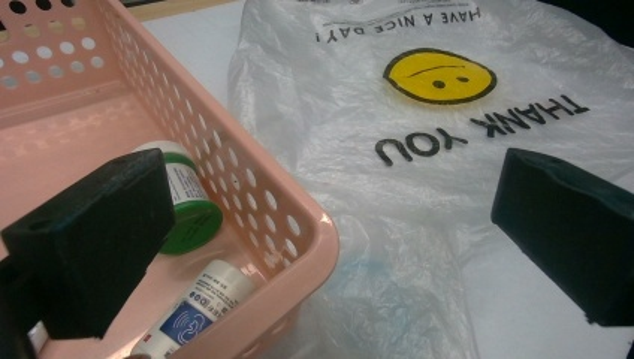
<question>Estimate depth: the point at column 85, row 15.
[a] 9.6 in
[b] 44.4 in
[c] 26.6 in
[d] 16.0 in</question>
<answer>a</answer>
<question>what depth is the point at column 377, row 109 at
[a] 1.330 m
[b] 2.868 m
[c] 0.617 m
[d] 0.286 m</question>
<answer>d</answer>
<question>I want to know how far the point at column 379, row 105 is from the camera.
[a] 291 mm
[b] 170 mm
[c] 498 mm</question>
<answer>a</answer>
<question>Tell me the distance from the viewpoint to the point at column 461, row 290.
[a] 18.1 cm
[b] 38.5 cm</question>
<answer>a</answer>
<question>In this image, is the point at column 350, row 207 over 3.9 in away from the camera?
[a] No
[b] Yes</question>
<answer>b</answer>
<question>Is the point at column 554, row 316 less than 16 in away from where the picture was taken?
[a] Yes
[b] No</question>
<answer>a</answer>
